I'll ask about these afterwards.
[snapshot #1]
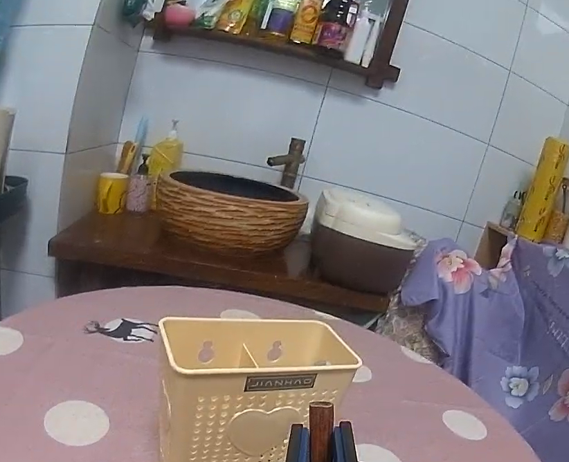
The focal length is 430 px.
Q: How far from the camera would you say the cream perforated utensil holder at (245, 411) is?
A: Approx. 11 in.
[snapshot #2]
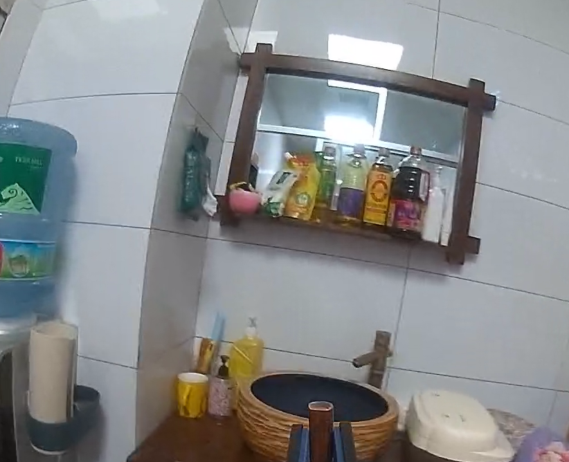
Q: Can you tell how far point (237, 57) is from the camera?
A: Approx. 49 in.
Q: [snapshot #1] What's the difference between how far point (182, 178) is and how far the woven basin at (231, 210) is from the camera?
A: Approx. 9 in.
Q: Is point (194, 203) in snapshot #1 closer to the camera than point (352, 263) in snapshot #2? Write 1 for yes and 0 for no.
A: 1
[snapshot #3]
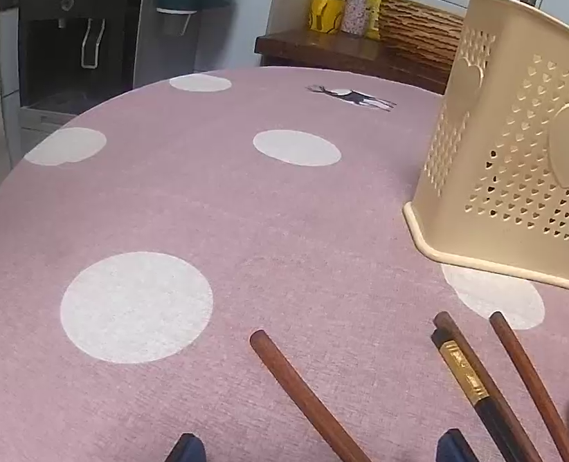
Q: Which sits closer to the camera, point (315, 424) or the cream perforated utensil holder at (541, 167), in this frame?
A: Point (315, 424).
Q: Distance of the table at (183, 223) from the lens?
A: Approx. 9 in.
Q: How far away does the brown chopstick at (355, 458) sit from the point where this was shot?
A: Approx. 5 in.
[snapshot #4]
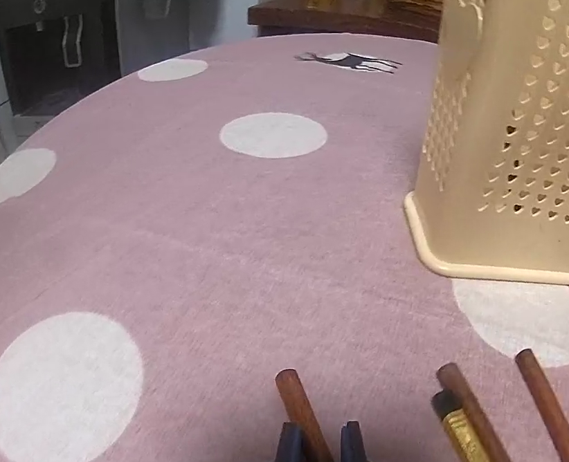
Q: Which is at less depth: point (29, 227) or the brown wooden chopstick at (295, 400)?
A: The brown wooden chopstick at (295, 400).
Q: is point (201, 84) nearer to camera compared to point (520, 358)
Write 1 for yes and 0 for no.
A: 0
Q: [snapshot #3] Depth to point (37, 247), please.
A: Approx. 8 in.
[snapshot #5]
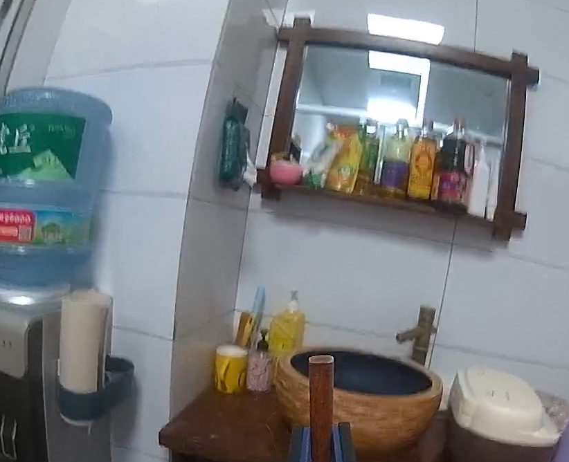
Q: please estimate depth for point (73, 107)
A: Approx. 28 in.
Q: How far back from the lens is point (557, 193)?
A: Approx. 42 in.
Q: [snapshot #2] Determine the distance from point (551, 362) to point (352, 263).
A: Approx. 29 in.
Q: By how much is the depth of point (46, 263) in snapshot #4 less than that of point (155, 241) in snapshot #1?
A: 31 in.
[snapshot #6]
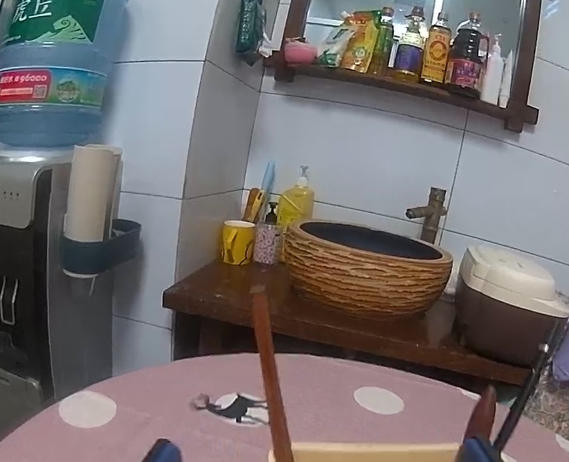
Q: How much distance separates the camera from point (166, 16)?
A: Approx. 33 in.
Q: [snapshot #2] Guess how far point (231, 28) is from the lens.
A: Approx. 44 in.
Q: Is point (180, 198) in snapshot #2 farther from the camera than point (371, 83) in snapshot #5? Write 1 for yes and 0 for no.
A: 0
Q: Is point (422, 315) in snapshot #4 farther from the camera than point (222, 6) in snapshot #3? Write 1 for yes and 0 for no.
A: 0
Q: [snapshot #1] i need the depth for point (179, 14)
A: Approx. 43 in.
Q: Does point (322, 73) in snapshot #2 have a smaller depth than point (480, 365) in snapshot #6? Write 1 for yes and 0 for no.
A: 0
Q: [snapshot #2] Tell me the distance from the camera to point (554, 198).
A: Approx. 46 in.
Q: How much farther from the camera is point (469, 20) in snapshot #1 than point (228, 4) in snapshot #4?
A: 17 in.
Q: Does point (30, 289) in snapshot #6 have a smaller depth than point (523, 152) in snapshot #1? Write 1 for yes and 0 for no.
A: 1
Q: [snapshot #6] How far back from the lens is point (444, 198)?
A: Approx. 42 in.
